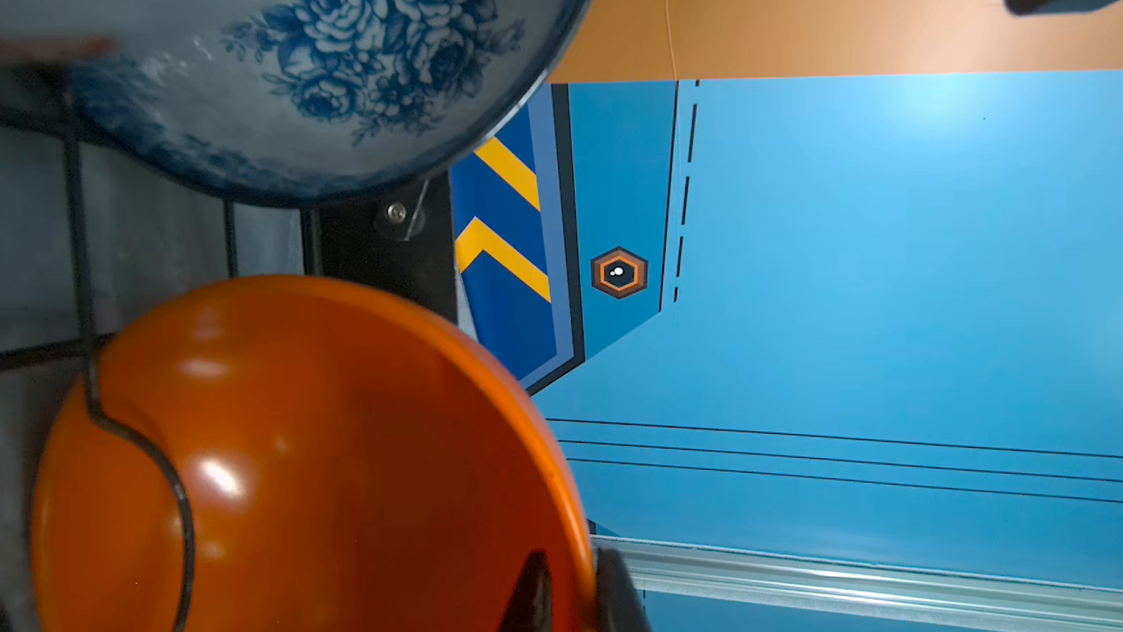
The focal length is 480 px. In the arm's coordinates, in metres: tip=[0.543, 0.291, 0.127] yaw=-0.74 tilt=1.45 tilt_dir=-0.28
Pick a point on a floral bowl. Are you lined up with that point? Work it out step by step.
Floral bowl: pixel (340, 94)
Where the gripper would land if lowered vertically: (182, 547)
Offset right in the picture: about 0.003 m
Offset up in the picture: about 0.093 m
Picture right, in the arm's axes = (cos(yaw), sin(yaw)) = (cos(-0.74), sin(-0.74)) = (0.738, -0.674)
Picture up, in the arm's axes = (-sin(yaw), cos(yaw)) = (0.674, 0.738)
Move = offset right * picture right + offset up * picture up = 0.003 * (0.738, -0.674) + 0.093 * (0.674, 0.738) = (0.065, 0.067) m
Goal = tip + move = (0.543, 0.291) + (0.065, 0.067) = (0.608, 0.358) m
Length of the move = sqrt(0.065^2 + 0.067^2) = 0.093 m
Lined up (within 0.02 m)? 0.093 >= 0.02, so no
